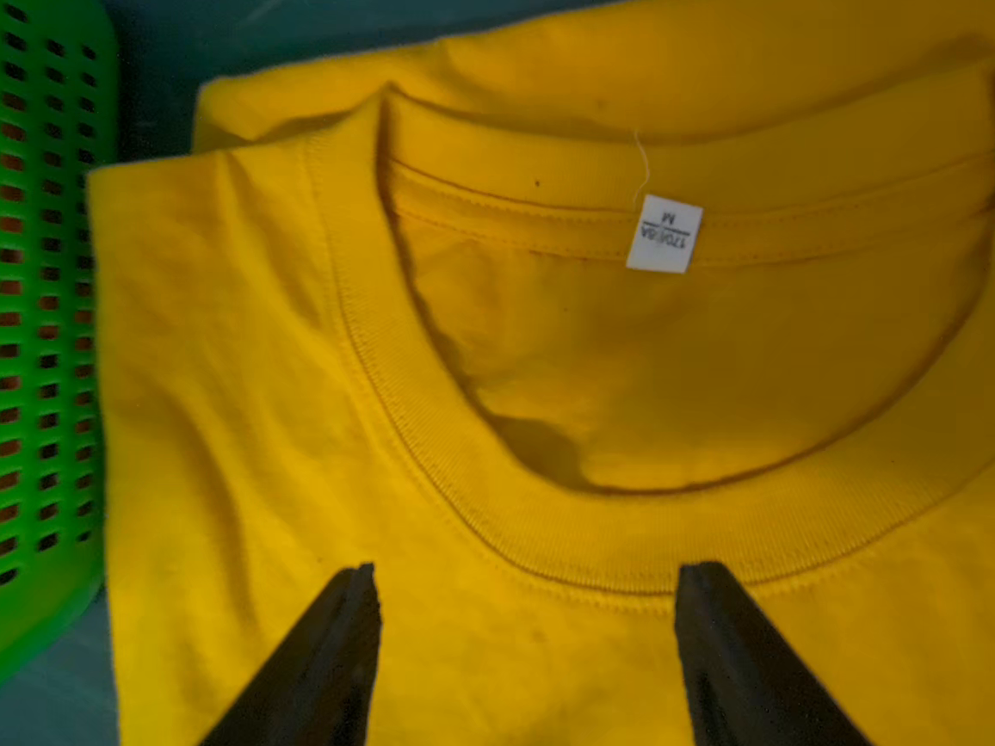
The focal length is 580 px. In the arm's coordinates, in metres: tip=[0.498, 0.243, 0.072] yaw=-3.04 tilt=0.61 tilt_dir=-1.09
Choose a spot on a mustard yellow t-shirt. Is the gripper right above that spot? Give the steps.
Mustard yellow t-shirt: pixel (972, 397)
Spot straight below the gripper: (562, 536)
Error right in the image ≈ 0.089 m
Error up in the image ≈ 0.033 m
Image right, in the arm's axes = (cos(yaw), sin(yaw)) = (cos(-3.04), sin(-3.04)) = (-0.995, -0.101)
Image up, in the arm's axes = (-sin(yaw), cos(yaw)) = (0.101, -0.995)
Move = error right × image right + error up × image up = 0.089 × (-0.995, -0.101) + 0.033 × (0.101, -0.995) = (-0.085, -0.042) m
Target = tip + move = (0.498, 0.243) + (-0.085, -0.042) = (0.413, 0.201) m
Distance to move = √((-0.085)² + (-0.042)²) = 0.095 m
Lined up (within 0.02 m)? 0.095 ≥ 0.02, so no
